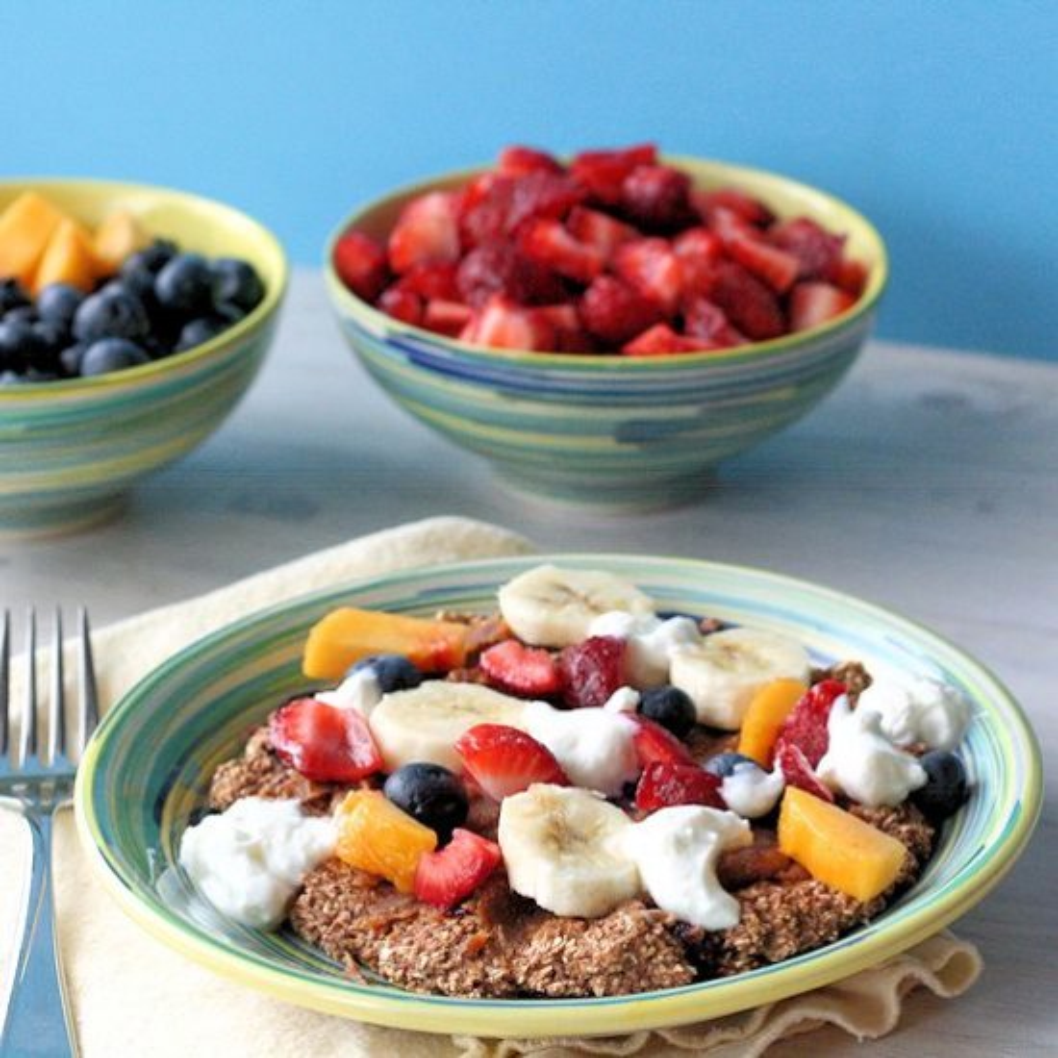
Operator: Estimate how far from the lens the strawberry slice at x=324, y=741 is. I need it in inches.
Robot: Looks like 27.2 in.
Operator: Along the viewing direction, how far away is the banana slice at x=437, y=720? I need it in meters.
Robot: Somewhere near 0.690 m.
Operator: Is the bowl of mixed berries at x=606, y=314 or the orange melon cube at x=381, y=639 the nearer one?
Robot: The orange melon cube.
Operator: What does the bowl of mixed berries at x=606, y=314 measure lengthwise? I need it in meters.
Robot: Probably 0.149 m.
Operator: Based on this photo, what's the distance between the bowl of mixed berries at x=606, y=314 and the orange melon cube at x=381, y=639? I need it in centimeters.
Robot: Roughly 17.5 cm in a straight line.
